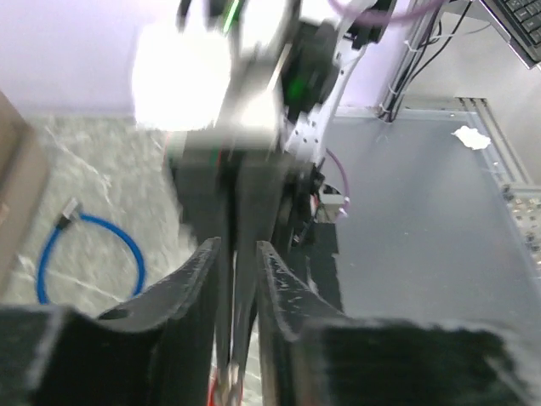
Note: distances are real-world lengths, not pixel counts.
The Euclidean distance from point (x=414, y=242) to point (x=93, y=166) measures 67.0 centimeters.
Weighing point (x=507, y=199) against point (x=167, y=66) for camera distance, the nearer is point (x=167, y=66).
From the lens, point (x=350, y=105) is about 91.7 centimeters away.
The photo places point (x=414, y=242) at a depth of 71.8 centimeters.
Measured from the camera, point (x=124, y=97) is 85.4 centimeters away.
